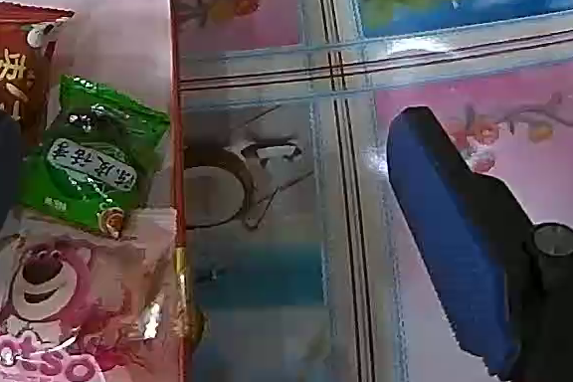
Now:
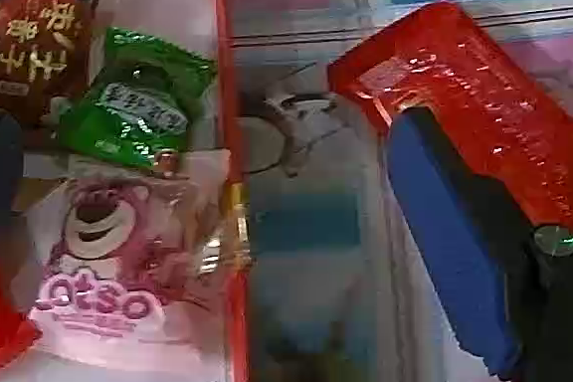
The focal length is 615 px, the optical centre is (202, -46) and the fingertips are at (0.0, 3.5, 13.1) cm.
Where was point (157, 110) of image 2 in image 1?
[105, 166]
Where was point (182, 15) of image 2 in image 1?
[140, 59]
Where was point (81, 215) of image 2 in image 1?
[27, 275]
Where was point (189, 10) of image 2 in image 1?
[147, 53]
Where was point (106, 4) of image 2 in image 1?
[64, 49]
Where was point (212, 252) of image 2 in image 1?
[153, 318]
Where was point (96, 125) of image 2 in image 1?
[45, 182]
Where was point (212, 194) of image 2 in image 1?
[164, 252]
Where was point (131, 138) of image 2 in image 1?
[79, 196]
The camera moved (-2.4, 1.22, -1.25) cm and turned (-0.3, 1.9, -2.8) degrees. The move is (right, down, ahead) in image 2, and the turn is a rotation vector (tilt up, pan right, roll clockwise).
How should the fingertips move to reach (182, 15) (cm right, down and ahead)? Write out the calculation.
Same point in image 1: (140, 59)
Lens distortion: small
With the camera's turn undone = (140, 59) rotated by (0.3, -1.9, 2.8) degrees = (114, 52)
Parallax in x = 114 - 182 = -68 px
Pixels from centre = 114 - 202 = -88 px
Depth = (focal length * move right - pixels from centre * move ahead) / parallax = (615 * (-2.4) - (-88) * (-1.25)) / (-68) = (-1476 - 110) / (-68) = -1586 / (-68) = 23.3 cm
Right of the camera = (x - centre x) * depth / focal length = (182 - 202) * 23.3 / 615 = -0.8 cm
Down from the camera = (y - centre y) * depth / focal length = (15 - (-46)) * 23.3 / 615 = 2.3 cm
Offset = (right, down, depth) - fingertips = (-0.8, 2.3, 23.3) - (0.0, 3.5, 13.1) = (-0.8, -1.2, 10.2) cm
Between the fingers? no
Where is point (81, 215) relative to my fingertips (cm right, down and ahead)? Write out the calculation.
Same point in image 1: (27, 275)
Lens distortion: too large to triangulate
Estimated depth: about 16.3 cm
Right of the camera: about -3.5 cm
Down from the camera: about 7.5 cm
Offset = (right, down, depth) - fingertips = (-3.5, 7.5, 16.3) - (0.0, 3.5, 13.1) = (-3.5, 4.0, 3.2) cm
Between the fingers? no
